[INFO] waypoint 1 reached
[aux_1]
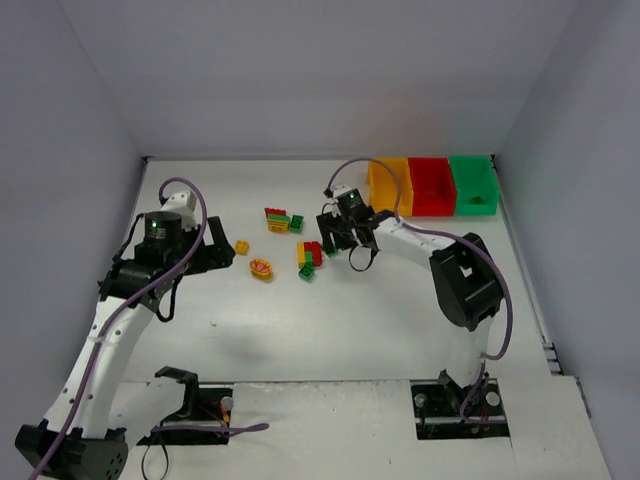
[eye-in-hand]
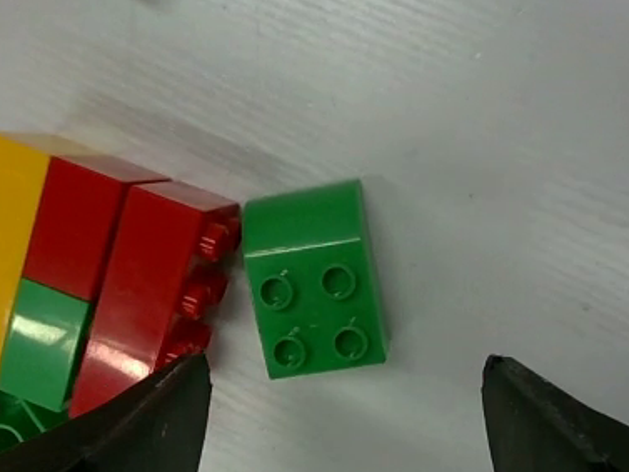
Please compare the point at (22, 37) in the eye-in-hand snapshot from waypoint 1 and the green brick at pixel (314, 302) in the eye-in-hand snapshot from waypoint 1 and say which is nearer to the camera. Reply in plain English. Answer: The green brick at pixel (314, 302) in the eye-in-hand snapshot from waypoint 1, it seems.
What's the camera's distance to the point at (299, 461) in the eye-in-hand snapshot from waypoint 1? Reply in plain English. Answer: Roughly 19.2 centimetres.
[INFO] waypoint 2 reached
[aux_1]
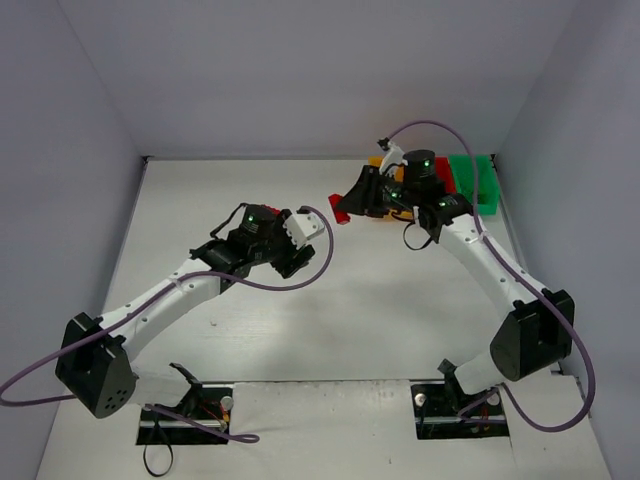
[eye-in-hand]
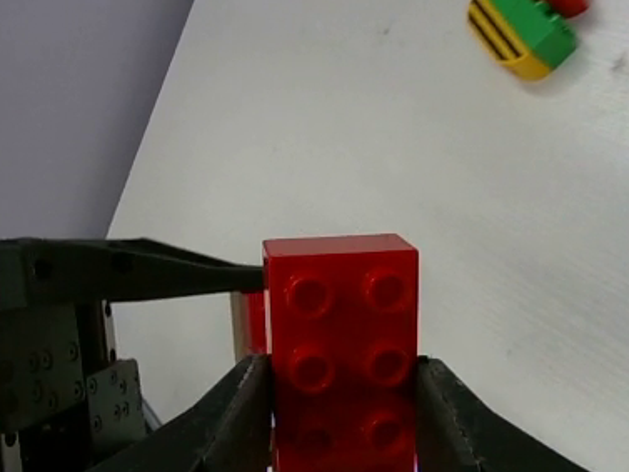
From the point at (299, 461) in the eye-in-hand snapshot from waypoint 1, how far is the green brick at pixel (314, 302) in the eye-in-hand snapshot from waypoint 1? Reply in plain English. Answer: It's about 5.7 centimetres.
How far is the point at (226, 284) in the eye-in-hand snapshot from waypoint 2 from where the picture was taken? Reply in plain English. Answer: It's 25.9 centimetres away.
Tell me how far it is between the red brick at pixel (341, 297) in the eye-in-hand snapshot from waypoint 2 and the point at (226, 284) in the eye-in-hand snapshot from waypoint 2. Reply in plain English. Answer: Straight line: 13.3 centimetres.
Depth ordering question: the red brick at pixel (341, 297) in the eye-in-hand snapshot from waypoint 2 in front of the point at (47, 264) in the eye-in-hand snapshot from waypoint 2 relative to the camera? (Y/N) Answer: Y
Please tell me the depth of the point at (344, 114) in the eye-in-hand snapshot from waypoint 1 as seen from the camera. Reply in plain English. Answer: The depth is 17.9 centimetres.
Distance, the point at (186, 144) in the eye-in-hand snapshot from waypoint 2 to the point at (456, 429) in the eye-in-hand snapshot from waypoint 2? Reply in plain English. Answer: About 62.3 centimetres apart.
